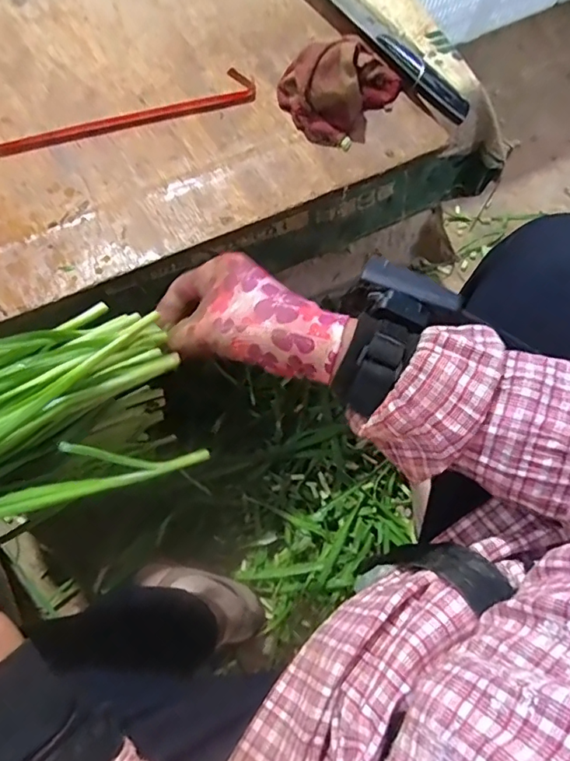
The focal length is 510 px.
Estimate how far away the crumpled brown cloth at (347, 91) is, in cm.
48.5
